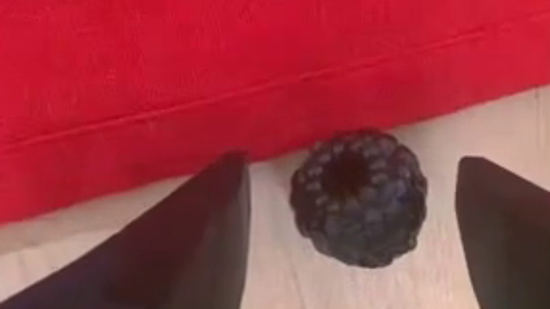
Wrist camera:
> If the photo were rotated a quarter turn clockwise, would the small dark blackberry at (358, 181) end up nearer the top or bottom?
bottom
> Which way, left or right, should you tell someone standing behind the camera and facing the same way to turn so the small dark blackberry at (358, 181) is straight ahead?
right
